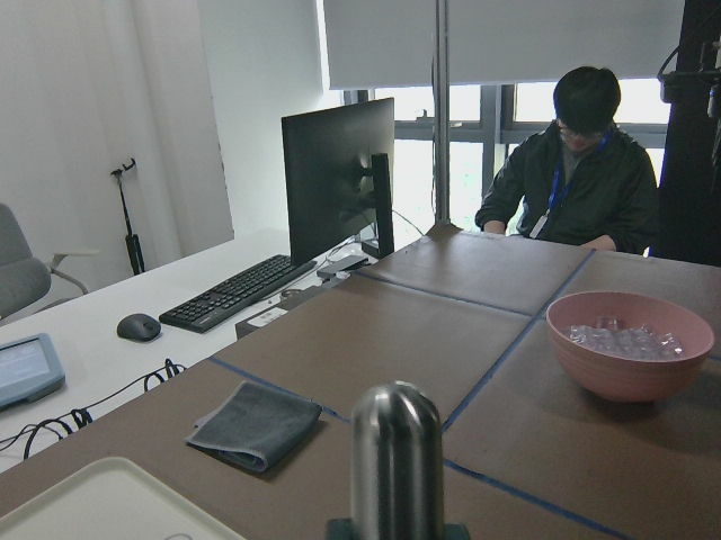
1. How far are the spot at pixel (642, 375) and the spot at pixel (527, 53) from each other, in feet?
6.2
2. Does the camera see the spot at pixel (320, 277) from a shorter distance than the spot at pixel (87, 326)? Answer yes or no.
no
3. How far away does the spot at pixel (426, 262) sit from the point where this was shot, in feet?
3.9
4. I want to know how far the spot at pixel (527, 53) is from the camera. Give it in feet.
7.1
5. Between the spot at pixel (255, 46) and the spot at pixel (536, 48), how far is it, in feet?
4.0
